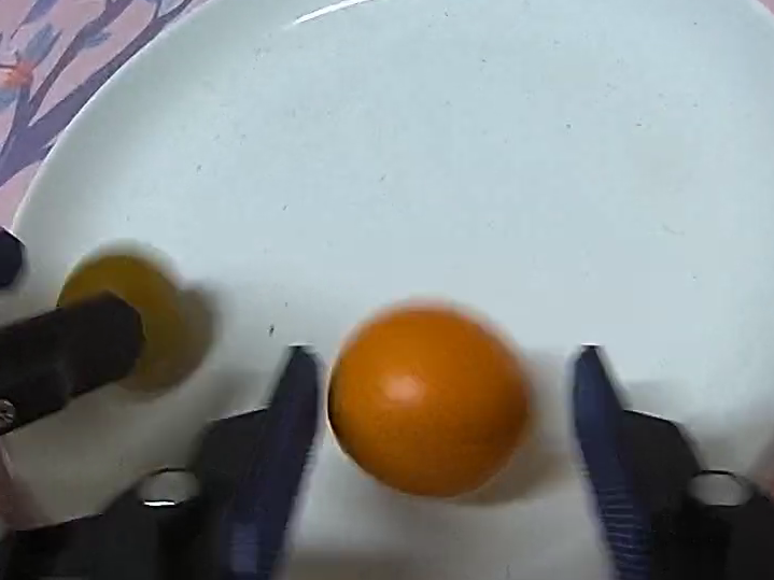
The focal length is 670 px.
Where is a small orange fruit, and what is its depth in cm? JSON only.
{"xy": [428, 393], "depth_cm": 11.4}
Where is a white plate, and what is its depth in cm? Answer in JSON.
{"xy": [548, 126], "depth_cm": 20.7}
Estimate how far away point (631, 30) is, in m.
0.216
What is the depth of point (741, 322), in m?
0.144
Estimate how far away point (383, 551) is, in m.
0.133
